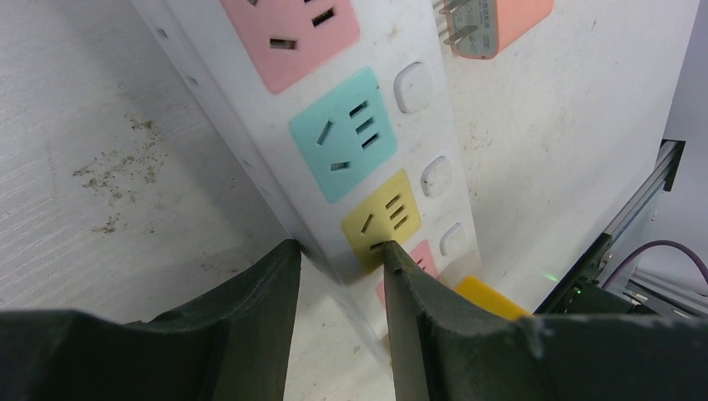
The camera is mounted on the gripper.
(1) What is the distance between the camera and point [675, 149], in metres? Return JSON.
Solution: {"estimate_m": 0.531}
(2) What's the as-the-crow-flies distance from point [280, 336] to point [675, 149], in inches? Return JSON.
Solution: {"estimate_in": 26.3}
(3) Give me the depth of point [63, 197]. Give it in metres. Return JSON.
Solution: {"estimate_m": 0.101}
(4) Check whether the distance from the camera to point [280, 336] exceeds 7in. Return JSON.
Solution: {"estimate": false}
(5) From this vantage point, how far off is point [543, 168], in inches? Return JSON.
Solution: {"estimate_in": 11.2}
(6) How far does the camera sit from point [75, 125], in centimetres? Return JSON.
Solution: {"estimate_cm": 9.7}
